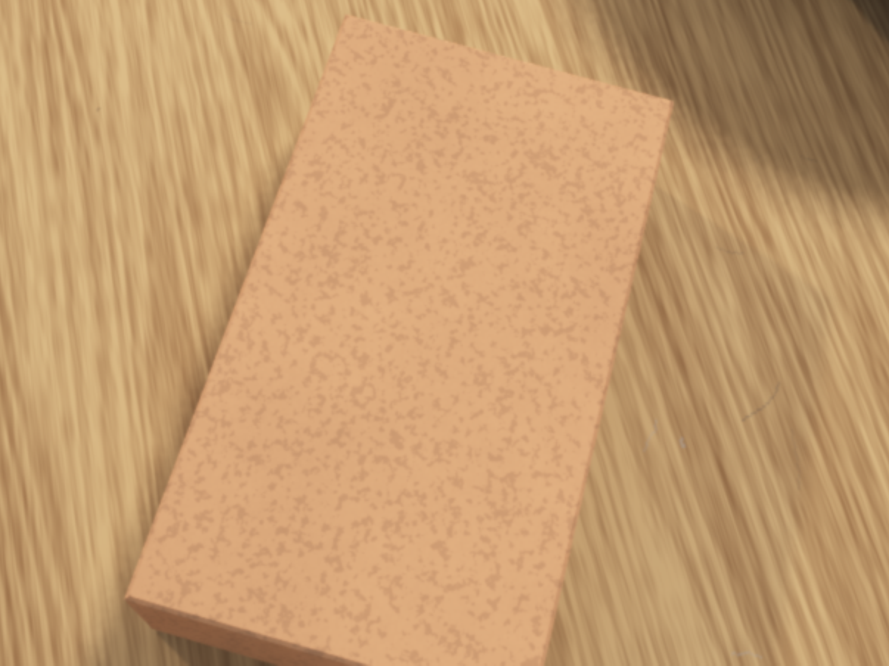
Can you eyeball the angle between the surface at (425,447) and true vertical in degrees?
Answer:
~90°
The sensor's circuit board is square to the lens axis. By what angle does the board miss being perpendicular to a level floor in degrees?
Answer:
~67°
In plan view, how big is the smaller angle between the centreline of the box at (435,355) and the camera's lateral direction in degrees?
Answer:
~75°
